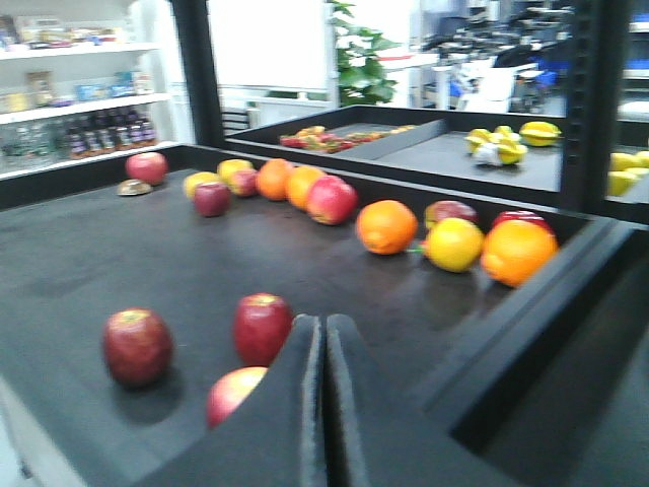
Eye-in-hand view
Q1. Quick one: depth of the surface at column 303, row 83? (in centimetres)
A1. 206.0 centimetres.

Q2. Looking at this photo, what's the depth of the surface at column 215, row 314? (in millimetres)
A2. 691 millimetres.

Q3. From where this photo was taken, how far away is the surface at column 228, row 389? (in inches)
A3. 17.2 inches.

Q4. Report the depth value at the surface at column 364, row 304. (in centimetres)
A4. 69.6 centimetres.

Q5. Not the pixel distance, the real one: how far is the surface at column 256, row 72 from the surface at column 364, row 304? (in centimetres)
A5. 177.9 centimetres.

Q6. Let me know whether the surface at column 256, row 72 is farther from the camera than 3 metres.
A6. No.

